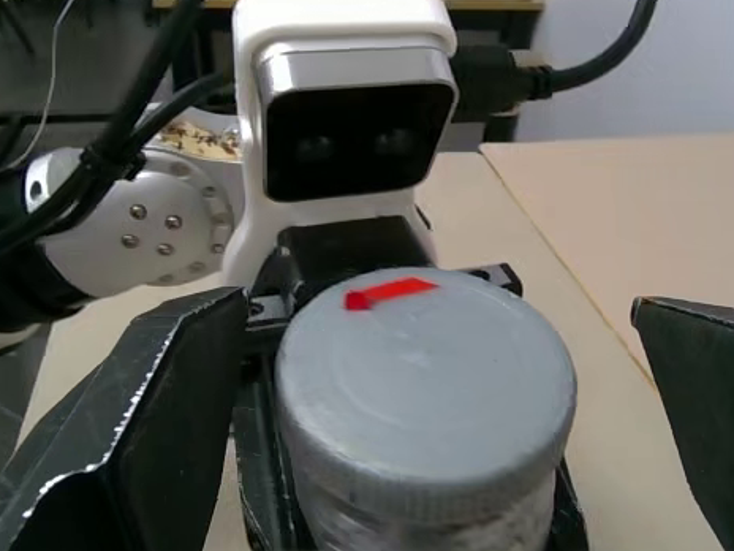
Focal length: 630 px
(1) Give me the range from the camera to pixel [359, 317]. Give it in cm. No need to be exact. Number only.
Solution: 10
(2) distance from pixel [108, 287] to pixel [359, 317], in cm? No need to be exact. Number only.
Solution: 17
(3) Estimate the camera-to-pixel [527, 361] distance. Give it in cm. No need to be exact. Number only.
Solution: 9
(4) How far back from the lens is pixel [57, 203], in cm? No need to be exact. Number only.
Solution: 17
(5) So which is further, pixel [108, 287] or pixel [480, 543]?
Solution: pixel [108, 287]
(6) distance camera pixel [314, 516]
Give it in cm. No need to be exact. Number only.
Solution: 10
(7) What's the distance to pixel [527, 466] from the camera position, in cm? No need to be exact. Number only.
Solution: 8
